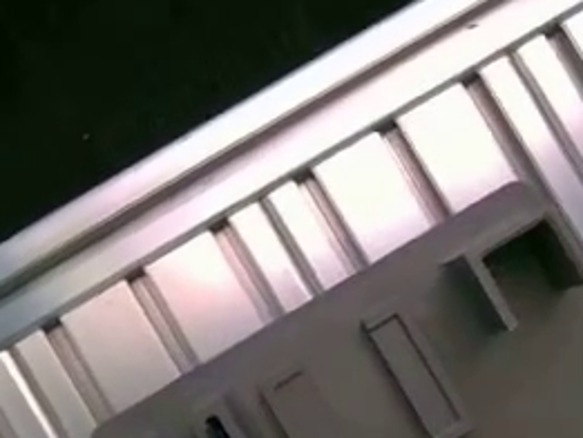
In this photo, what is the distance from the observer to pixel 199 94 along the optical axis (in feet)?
3.950

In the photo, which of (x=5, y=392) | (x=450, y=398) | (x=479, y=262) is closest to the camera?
(x=479, y=262)

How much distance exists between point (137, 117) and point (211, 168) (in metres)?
0.857

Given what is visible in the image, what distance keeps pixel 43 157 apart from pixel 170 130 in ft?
0.566

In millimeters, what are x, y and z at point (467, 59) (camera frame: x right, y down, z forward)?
(73, -65, 373)

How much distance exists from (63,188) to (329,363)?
0.902 m

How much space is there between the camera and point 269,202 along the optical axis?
367mm

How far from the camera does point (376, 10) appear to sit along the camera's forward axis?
3.998 ft

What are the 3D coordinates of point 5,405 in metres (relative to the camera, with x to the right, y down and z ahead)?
(-0.117, 0.076, 0.357)

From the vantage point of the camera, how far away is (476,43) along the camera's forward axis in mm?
374

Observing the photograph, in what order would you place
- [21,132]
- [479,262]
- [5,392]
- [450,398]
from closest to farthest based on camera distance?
[479,262]
[450,398]
[5,392]
[21,132]

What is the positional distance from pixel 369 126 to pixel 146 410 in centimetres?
14.7

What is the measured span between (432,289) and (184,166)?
0.112 metres

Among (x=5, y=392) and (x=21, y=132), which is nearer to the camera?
(x=5, y=392)

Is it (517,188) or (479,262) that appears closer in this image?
(479,262)

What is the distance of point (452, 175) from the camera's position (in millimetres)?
367

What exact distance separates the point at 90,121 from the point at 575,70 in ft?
3.001

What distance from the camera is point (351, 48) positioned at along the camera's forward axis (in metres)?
0.374

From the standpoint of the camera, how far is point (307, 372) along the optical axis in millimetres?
346

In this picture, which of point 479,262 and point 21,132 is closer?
point 479,262

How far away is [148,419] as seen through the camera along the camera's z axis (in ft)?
1.143

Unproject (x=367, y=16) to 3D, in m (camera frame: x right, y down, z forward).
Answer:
(0.102, -0.267, 1.217)

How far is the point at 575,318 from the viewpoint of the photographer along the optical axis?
35.2cm
